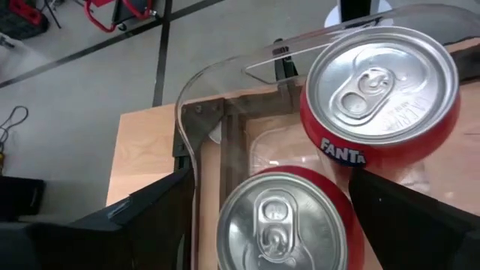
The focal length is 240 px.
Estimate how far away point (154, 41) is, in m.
1.669
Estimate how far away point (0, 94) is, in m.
2.428
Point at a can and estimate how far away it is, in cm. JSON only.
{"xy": [380, 97], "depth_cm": 9.7}
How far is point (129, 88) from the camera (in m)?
1.630
